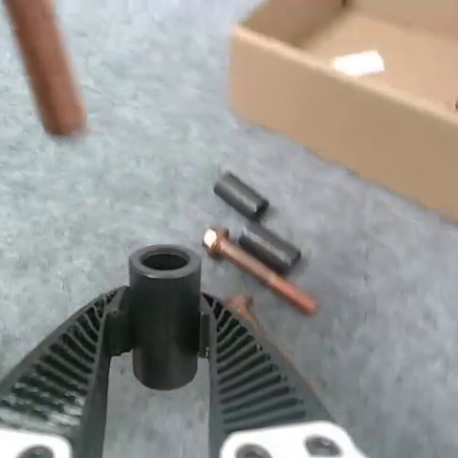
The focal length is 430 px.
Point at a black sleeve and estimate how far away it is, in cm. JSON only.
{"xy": [164, 315], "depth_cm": 11.2}
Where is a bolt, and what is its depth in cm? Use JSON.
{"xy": [258, 271], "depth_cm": 25.2}
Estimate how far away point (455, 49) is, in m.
0.367
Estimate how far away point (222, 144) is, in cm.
32.3
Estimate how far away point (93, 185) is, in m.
0.309
